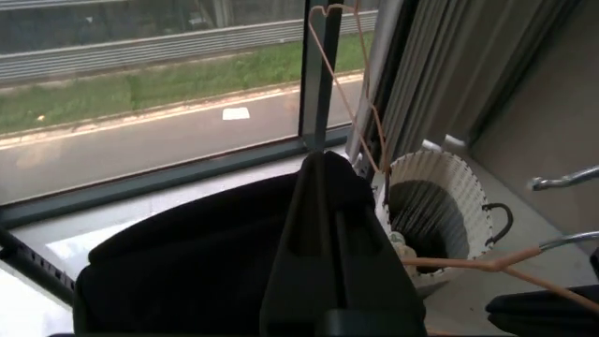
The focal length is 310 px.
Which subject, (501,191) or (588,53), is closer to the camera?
(588,53)

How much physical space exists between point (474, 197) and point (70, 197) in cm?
158.0

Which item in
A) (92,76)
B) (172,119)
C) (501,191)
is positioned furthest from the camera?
(501,191)

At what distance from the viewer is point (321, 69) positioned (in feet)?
4.044

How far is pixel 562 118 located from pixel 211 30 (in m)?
1.509

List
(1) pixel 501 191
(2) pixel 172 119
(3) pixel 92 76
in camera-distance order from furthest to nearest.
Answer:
(1) pixel 501 191 > (2) pixel 172 119 > (3) pixel 92 76

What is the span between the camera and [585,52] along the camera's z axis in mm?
1207

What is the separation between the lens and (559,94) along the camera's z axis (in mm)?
1304

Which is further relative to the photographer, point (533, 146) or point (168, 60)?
point (533, 146)

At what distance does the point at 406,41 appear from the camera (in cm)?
115.8

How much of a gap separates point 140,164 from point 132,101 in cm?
32.1

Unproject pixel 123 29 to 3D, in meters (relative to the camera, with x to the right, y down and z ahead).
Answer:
(-0.563, -0.455, 0.998)

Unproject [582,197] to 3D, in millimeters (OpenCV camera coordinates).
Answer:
(1238, 130, 1292)

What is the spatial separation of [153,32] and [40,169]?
740mm

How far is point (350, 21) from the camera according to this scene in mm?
1258

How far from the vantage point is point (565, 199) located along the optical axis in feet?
4.419

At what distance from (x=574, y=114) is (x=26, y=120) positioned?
7.025 ft

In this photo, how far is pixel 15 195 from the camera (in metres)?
1.252

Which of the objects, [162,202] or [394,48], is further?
[162,202]

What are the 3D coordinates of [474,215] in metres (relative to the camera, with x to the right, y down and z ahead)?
(0.587, 0.157, 0.986)

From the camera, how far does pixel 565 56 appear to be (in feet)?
4.136

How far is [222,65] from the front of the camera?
47.52 inches

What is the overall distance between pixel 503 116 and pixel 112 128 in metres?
1.814
